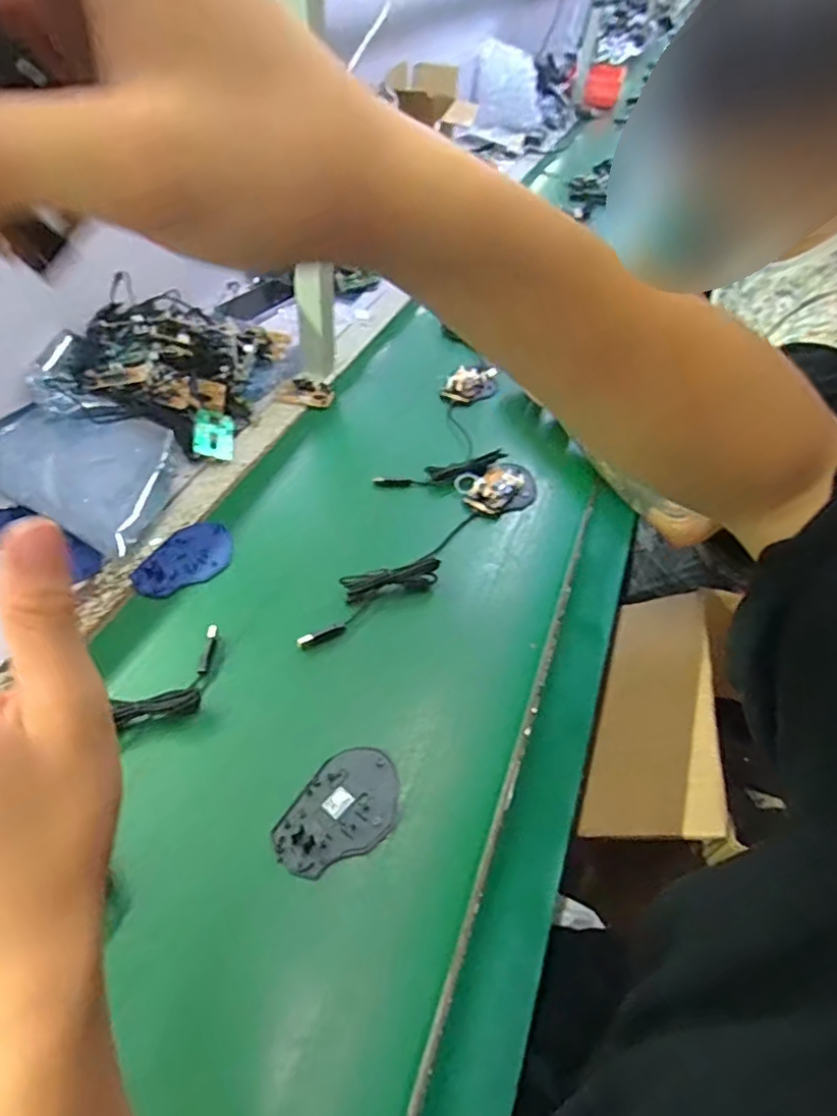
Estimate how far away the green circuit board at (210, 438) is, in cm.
76.9
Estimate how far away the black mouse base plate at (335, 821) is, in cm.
48.2
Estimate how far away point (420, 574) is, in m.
0.655
